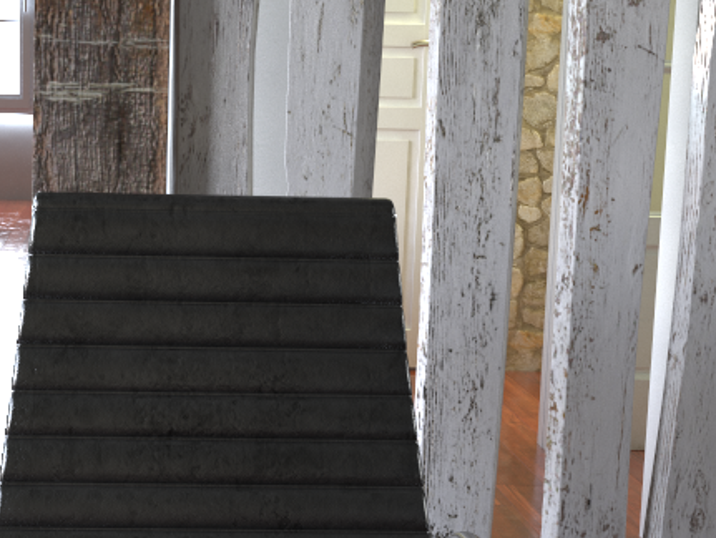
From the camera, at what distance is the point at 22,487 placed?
1.60 metres

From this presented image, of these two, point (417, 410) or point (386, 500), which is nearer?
point (386, 500)

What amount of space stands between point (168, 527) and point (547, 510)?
2.35ft

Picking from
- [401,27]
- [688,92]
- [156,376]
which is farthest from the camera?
[401,27]

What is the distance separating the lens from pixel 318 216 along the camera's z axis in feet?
5.55

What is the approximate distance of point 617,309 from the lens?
2.12 metres

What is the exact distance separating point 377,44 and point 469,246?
12.1 inches

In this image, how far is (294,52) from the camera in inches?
78.4

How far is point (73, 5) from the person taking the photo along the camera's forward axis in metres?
1.89

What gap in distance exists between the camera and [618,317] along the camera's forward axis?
2119mm

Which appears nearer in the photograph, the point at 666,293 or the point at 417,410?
the point at 417,410

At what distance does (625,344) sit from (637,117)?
317 mm

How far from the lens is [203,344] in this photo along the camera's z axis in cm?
167

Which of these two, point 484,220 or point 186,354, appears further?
point 484,220

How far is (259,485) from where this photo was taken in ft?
5.43

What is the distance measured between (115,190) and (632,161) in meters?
0.71

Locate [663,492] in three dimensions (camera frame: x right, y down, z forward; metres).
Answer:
(0.43, 0.32, 2.17)

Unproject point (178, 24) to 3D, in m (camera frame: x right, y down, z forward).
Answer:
(-0.24, -0.33, 1.96)

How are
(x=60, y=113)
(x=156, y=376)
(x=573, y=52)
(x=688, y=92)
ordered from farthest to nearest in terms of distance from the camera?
1. (x=688, y=92)
2. (x=573, y=52)
3. (x=60, y=113)
4. (x=156, y=376)

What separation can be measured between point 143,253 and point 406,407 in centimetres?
35

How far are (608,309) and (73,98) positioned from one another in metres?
0.80

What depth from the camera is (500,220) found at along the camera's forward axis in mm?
2072

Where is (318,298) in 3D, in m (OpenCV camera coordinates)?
(-0.05, 0.03, 1.69)
